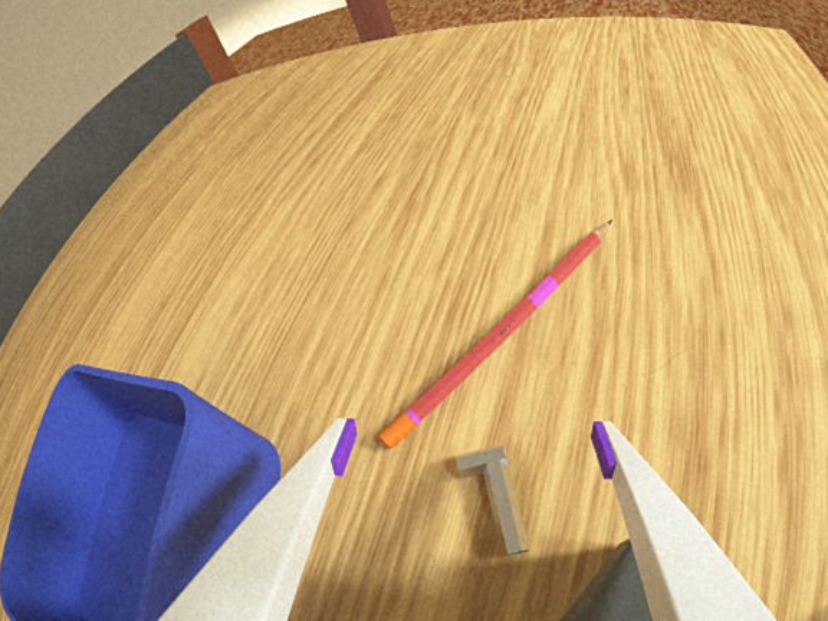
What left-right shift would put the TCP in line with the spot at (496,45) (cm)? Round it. Looks like 2 cm right.
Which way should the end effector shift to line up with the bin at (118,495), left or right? Left!
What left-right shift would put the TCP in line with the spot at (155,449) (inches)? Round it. Roughly 7 in left.
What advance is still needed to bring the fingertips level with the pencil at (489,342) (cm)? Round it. Around 6 cm to go.
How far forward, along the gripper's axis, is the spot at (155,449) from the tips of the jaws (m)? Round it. Still 0.04 m.
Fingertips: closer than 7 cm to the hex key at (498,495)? yes
